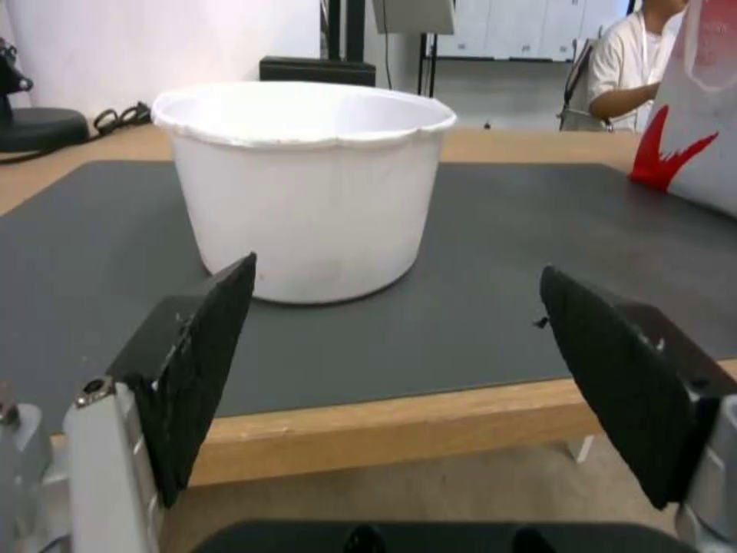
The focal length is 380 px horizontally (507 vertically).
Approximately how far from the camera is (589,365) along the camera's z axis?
10.1 cm

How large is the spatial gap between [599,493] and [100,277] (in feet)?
4.402

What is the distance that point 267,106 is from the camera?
0.389 meters

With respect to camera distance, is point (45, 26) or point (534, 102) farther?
point (534, 102)

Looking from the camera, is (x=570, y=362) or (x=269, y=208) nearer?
(x=570, y=362)

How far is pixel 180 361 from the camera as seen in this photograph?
86mm

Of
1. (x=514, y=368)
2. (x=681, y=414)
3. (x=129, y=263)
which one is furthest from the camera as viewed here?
(x=129, y=263)

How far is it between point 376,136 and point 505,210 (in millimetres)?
259

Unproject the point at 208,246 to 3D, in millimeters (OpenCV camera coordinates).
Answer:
(-116, -17, 269)

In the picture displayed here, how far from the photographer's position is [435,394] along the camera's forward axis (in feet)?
0.691

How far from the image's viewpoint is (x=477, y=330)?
10.10 inches

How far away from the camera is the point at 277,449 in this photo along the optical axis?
0.188 m

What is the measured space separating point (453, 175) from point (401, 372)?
0.354m

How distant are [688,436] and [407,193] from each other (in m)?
0.205

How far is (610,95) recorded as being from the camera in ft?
5.849

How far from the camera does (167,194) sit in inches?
16.24

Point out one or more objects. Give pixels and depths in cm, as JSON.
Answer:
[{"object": "bowl", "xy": [303, 184], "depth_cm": 22.6}]

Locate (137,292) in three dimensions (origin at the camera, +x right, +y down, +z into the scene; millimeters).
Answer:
(-167, 8, 268)
